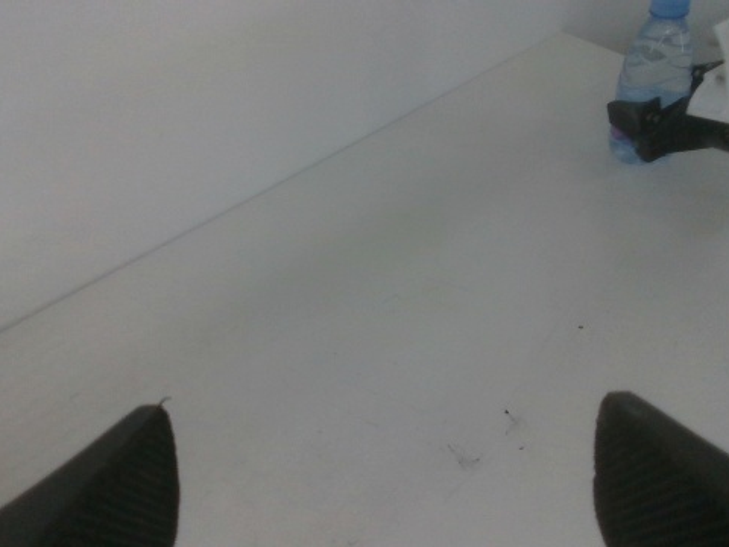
Query: Work out whether pixel 726,442 or the table at pixel 377,289 is the more distant one. Tell me briefly.
Result: The more distant is the table at pixel 377,289.
Query: Checking: how far is pixel 52,385 from the table at pixel 377,289? Tell me briefly.
Result: Around 28.4 cm, point to point.
Query: Estimate the real-world distance between pixel 726,442 and pixel 491,81. Tell me briefly.
Result: Estimated: 49.6 cm.
Query: What depth would a depth sensor at the camera report for pixel 669,123? Tell me briefly.
Result: It's 62.9 cm away.
Query: Roughly how much farther back than pixel 608,313 is pixel 491,81? Tell me briefly.
Result: 25.7 cm behind.
Query: At what distance from the camera does pixel 52,385 appear? Tell me briefly.
Result: Close to 57.7 cm.
Query: Work out whether pixel 542,409 or pixel 202,221 is the more distant one. Tell me briefly.
Result: Pixel 202,221 is the more distant one.
